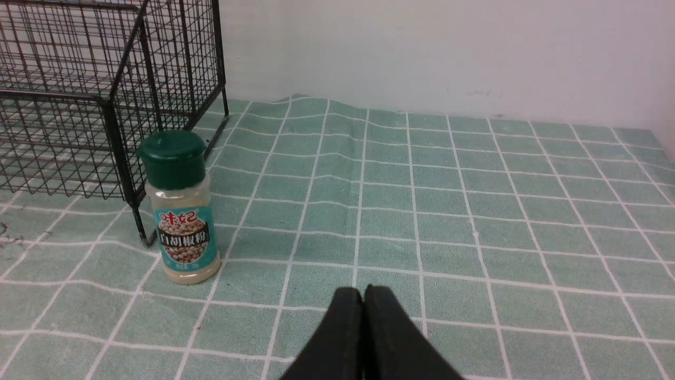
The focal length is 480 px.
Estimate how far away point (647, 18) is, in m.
0.516
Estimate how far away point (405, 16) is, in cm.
52.6
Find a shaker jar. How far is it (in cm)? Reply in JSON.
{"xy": [180, 208], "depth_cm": 30.1}
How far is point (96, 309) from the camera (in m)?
0.316
